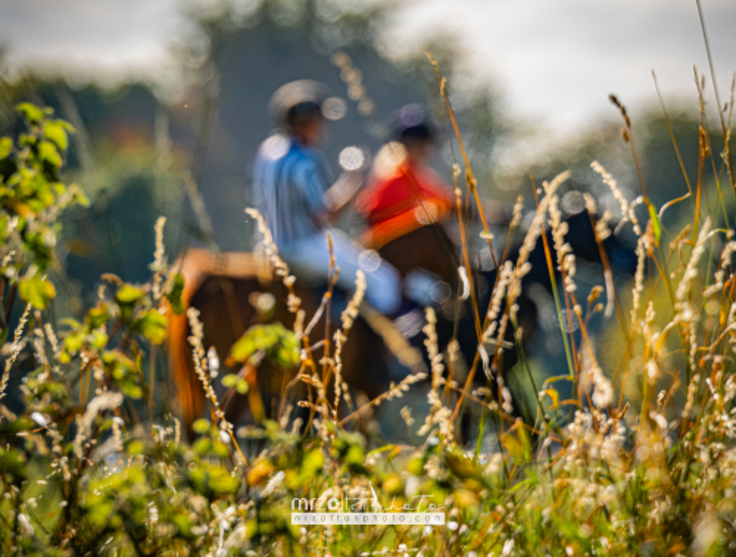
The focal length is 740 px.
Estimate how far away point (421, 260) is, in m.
3.581
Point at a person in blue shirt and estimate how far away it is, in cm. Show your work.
Location: (312, 198)
Edge pixels: (274, 95), (383, 313)
Span in the image = sqrt((383 - 274)^2 + (313 - 95)^2) = 244 px
True span ≈ 114.2 cm
Depth = focal length * true span / span in the image = 740 * 114.2 / 244 = 346.3 cm
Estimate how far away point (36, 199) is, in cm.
147.8
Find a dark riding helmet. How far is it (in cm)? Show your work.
Location: (298, 100)
Edge pixels: (270, 109), (328, 90)
Span in the image = sqrt((328 - 270)^2 + (109 - 90)^2) = 61 px
True span ≈ 30.3 cm
Depth = focal length * true span / span in the image = 740 * 30.3 / 61 = 367.6 cm
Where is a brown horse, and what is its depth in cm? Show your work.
Location: (242, 311)
Edge pixels: (171, 317), (418, 364)
Span in the image = sqrt((418 - 171)^2 + (364 - 317)^2) = 251 px
True span ≈ 115.8 cm
Depth = focal length * true span / span in the image = 740 * 115.8 / 251 = 341.4 cm
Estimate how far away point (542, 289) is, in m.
3.499
